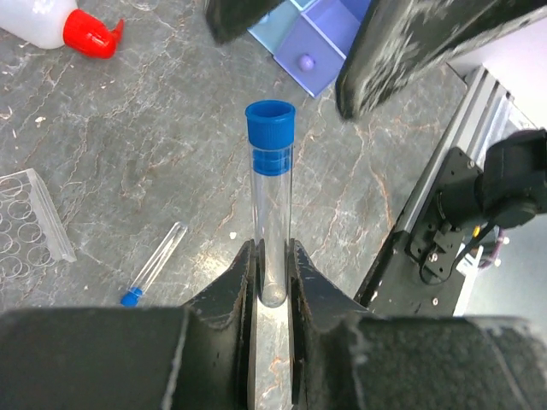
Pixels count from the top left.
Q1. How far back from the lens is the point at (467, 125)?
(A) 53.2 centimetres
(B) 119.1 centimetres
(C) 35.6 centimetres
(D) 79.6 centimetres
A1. (A) 53.2 centimetres

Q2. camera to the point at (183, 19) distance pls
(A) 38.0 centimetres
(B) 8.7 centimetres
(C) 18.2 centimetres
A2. (A) 38.0 centimetres

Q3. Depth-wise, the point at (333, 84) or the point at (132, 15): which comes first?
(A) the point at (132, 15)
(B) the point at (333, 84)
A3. (A) the point at (132, 15)

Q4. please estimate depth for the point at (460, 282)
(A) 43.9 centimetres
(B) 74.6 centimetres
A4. (A) 43.9 centimetres

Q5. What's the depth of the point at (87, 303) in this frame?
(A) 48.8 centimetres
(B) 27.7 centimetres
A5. (B) 27.7 centimetres

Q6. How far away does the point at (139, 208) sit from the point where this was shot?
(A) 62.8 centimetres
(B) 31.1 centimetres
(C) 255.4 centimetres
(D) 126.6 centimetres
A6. (B) 31.1 centimetres

